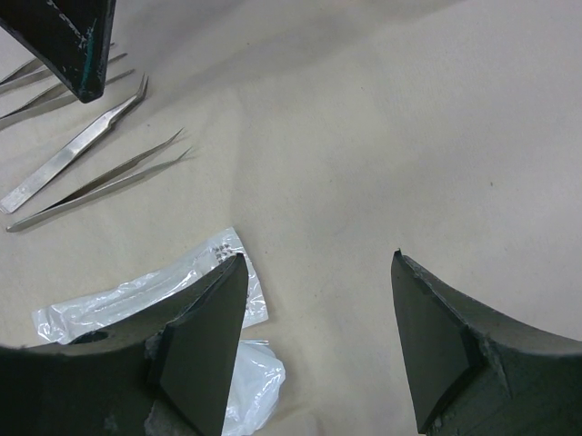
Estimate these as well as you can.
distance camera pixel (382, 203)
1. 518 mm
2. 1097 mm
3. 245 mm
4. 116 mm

3

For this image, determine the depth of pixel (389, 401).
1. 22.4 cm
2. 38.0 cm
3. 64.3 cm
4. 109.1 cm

1

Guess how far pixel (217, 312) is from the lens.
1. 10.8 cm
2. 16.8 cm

1

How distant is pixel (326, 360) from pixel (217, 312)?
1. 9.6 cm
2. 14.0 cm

2

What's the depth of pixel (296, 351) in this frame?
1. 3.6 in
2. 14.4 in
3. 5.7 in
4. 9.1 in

4

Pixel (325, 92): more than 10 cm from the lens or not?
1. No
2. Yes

2

